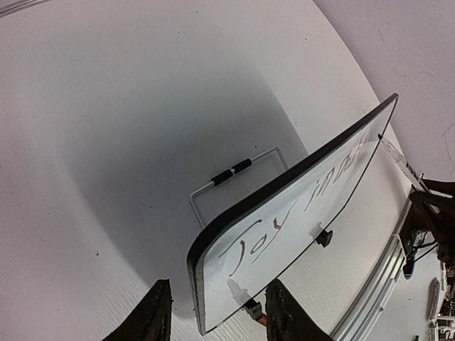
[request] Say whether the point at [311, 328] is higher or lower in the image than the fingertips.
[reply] Lower
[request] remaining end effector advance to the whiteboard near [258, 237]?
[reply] About 3.1 cm
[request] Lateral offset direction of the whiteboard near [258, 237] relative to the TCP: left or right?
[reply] Right
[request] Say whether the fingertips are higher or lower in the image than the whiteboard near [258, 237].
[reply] Lower
